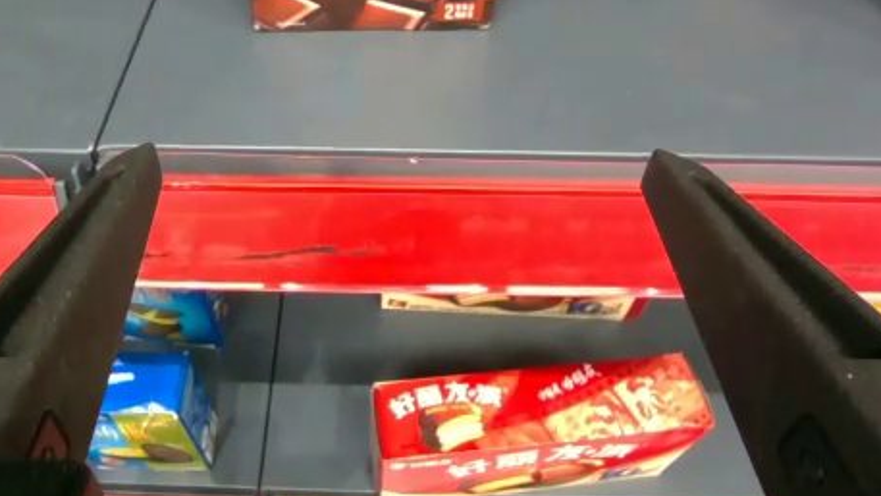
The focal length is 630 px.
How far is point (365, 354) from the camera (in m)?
0.605
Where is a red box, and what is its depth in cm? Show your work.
Pixel: (486, 435)
Opposite edges: (378, 445), (710, 412)
Size in the image = sqrt((710 - 378)**2 + (445 - 412)**2) = 334 px
Actual size ~ 24.8 cm
Distance from the camera = focal length * actual size / size in the image = 630 * 24.8 / 334 = 46.8 cm
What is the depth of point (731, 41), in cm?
31.1
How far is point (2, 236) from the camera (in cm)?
25.8
